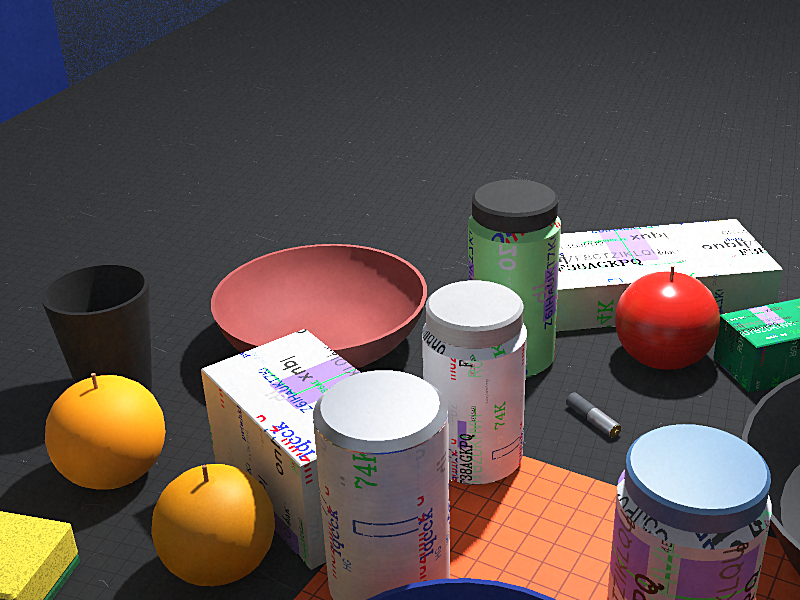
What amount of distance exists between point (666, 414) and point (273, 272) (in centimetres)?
32.1

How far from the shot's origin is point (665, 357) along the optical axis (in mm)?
709

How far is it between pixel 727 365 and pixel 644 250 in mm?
126

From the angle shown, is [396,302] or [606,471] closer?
[606,471]

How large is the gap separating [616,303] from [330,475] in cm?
35.5

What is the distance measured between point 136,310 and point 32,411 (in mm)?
113

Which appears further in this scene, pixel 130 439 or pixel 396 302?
pixel 396 302

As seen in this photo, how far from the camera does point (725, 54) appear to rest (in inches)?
53.86

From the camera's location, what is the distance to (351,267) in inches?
32.49

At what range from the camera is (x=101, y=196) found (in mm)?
1036

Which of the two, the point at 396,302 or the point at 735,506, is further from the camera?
the point at 396,302

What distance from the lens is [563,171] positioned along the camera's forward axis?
1051 millimetres

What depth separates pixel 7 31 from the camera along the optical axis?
3.110 metres

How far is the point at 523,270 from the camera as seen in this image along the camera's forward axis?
683 millimetres

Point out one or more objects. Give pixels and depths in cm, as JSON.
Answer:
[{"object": "bowl", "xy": [322, 300], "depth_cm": 82.1}, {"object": "battery", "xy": [593, 415], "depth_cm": 68.0}]

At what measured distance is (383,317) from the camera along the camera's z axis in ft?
2.612

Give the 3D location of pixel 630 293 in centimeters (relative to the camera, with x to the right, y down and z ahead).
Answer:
(16.2, -0.5, 72.3)

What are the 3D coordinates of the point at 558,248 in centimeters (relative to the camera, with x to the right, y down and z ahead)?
(10.7, -3.5, 69.7)
